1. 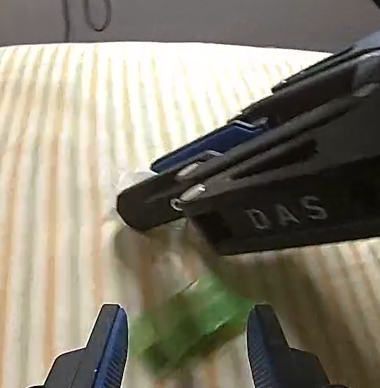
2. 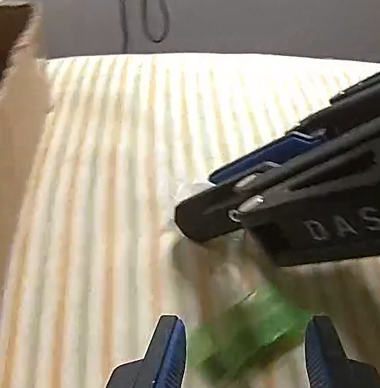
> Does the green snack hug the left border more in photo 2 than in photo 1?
No
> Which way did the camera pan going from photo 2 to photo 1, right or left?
Right
